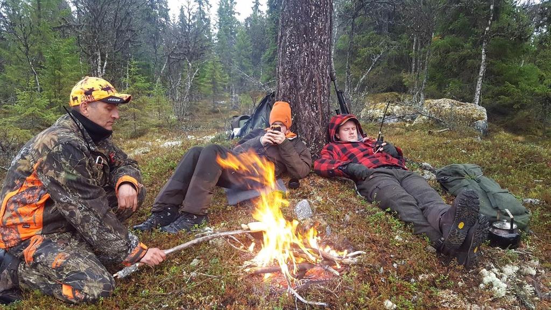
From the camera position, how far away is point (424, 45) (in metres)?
16.8

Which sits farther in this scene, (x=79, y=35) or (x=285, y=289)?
(x=79, y=35)

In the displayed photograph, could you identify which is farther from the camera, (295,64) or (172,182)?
(295,64)

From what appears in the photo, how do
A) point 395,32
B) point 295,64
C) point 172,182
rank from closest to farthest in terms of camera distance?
point 172,182
point 295,64
point 395,32

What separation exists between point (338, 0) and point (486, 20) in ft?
26.7

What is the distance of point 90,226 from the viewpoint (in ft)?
8.37

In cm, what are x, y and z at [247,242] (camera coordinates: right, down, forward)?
(-35, 110, 330)

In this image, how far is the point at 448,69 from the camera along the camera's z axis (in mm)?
16312

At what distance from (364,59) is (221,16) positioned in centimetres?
4433

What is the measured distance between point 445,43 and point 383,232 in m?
16.3

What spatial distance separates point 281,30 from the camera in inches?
198

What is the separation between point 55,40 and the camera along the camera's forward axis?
14.2 meters

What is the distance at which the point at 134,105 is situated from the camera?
1522cm

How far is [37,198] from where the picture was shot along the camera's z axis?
2537 mm

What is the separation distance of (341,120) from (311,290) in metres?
3.27

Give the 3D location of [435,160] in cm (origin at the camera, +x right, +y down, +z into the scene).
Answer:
(408, 14, 675)

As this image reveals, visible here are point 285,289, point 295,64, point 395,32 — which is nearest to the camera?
point 285,289

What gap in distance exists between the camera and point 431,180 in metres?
5.41

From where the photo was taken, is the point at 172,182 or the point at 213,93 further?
the point at 213,93

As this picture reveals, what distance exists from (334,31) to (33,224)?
17185 millimetres

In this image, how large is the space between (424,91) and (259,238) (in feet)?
57.8

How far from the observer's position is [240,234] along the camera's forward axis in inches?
134

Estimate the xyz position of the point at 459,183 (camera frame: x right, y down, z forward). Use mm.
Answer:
(3087, 484, 4441)
